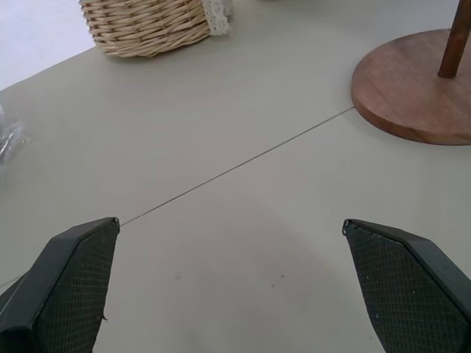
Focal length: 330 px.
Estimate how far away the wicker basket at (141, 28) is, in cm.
40.7
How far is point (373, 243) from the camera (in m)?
0.086
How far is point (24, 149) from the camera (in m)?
0.365
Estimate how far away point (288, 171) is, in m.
0.242
